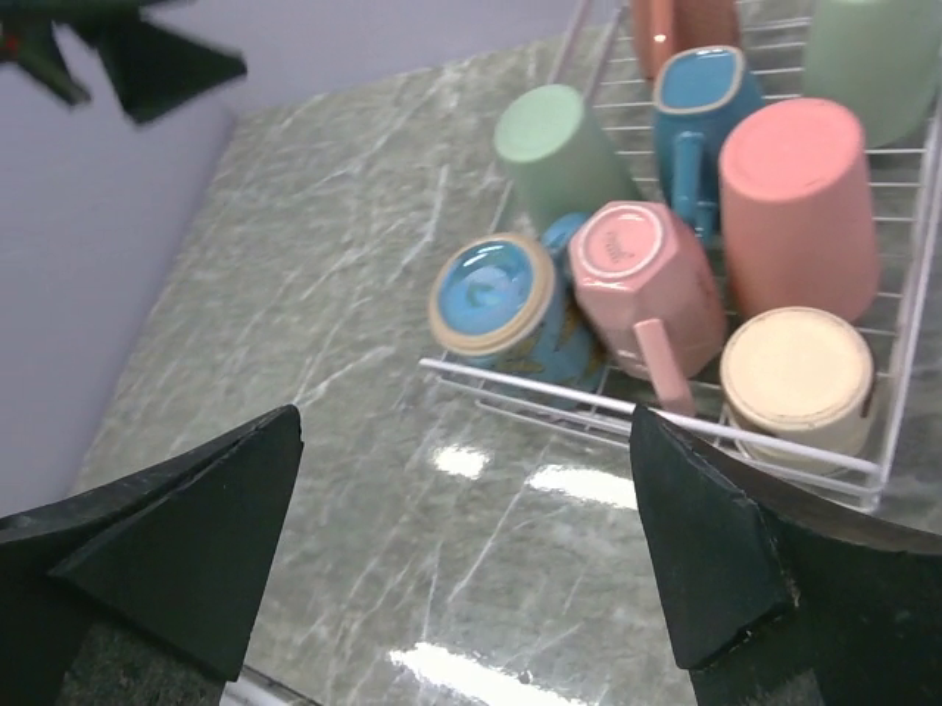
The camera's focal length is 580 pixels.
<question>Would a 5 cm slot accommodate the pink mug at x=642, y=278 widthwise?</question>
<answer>no</answer>
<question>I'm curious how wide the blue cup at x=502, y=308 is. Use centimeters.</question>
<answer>My estimate is 9.6 cm.</answer>
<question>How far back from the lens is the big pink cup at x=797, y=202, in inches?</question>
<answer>Estimated at 10.3 in.</answer>
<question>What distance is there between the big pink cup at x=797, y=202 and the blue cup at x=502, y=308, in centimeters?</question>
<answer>They're about 15.5 cm apart.</answer>
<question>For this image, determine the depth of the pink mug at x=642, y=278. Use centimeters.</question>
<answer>I'd say 30.3 cm.</answer>
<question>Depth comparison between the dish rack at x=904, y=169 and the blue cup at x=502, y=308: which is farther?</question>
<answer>The dish rack lies farther out.</answer>
